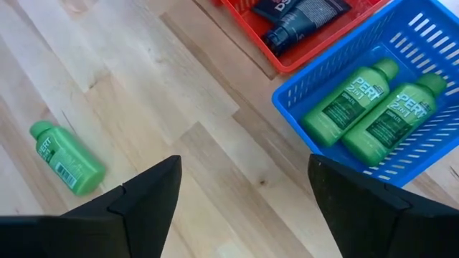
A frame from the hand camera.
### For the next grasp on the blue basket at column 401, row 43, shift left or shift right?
right

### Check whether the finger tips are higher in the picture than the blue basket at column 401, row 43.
no

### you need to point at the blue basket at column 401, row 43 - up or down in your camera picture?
up

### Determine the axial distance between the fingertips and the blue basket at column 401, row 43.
roughly 5.7 inches

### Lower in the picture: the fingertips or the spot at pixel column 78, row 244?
the spot at pixel column 78, row 244

